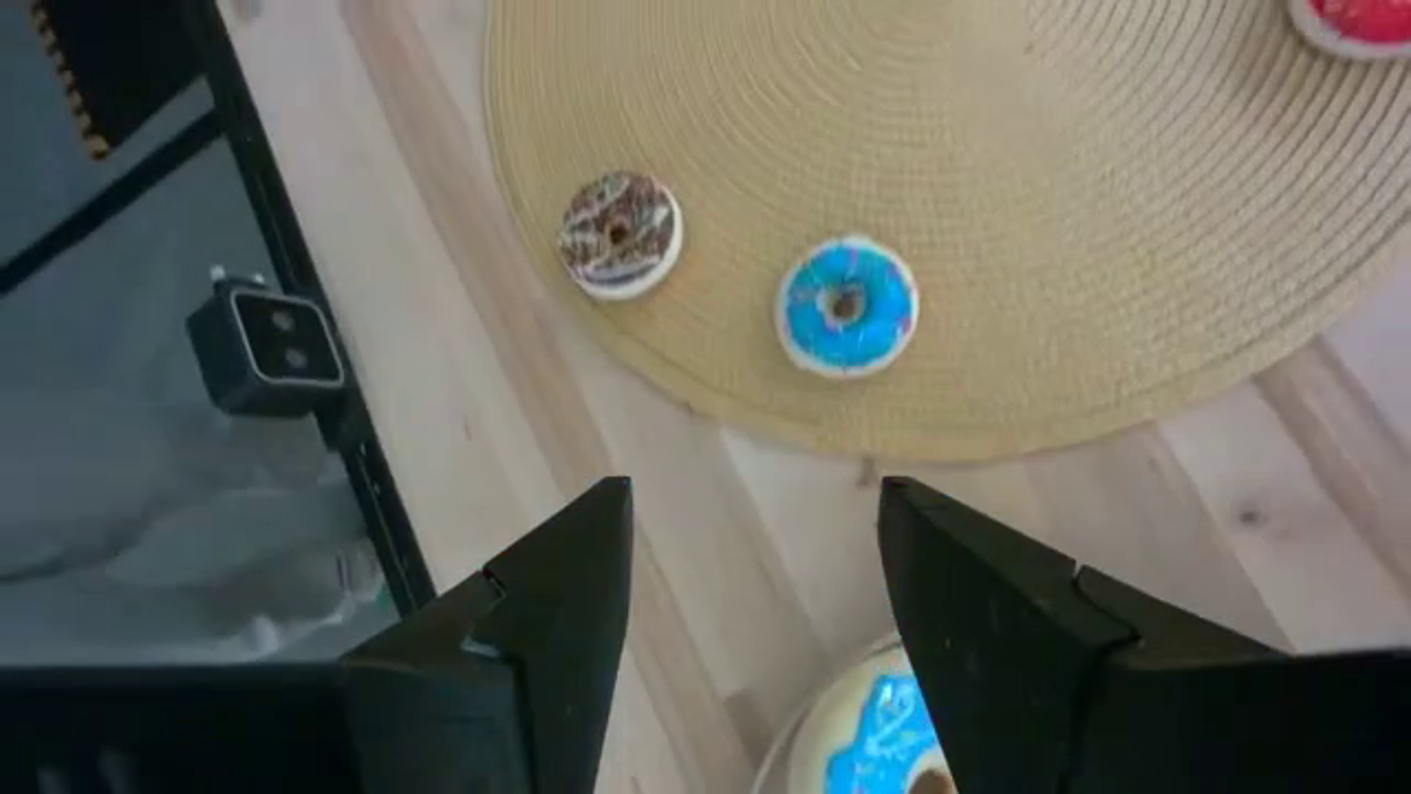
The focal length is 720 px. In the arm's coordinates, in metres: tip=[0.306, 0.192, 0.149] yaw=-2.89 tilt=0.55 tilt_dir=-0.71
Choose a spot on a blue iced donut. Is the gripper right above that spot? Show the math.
Blue iced donut: at (849, 307)
Where the gripper would land: (878, 481)
Error right in the image ≈ -0.009 m
Error up in the image ≈ 0.062 m
Image right, in the arm's axes = (cos(yaw), sin(yaw)) = (cos(-2.89), sin(-2.89)) = (-0.969, -0.249)
Image up, in the arm's axes = (-sin(yaw), cos(yaw)) = (0.249, -0.969)
Move = error right × image right + error up × image up = -0.009 × (-0.969, -0.249) + 0.062 × (0.249, -0.969) = (0.024, -0.058) m
New position = tip + move = (0.306, 0.192) + (0.024, -0.058) = (0.330, 0.134) m
Distance to move = √(0.024² + (-0.058)²) = 0.063 m
Lined up (within 0.02 m)? 0.063 ≥ 0.02, so no
